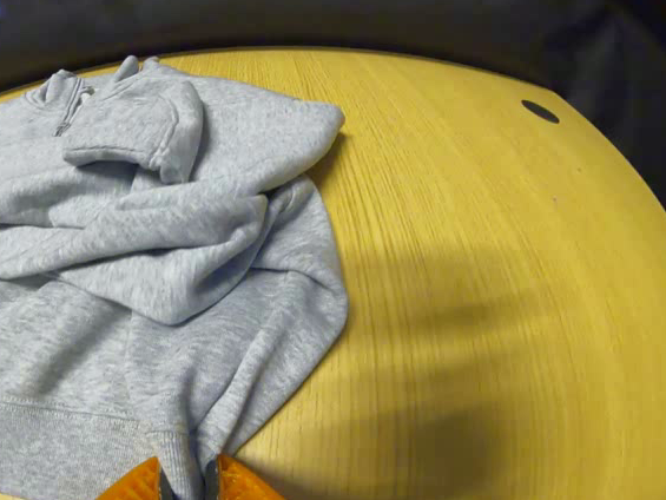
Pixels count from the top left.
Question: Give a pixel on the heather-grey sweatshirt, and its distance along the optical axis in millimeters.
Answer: (96, 321), 140 mm

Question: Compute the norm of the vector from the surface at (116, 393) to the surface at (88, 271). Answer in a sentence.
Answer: That's roughly 67 mm.

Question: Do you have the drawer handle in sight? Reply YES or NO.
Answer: NO

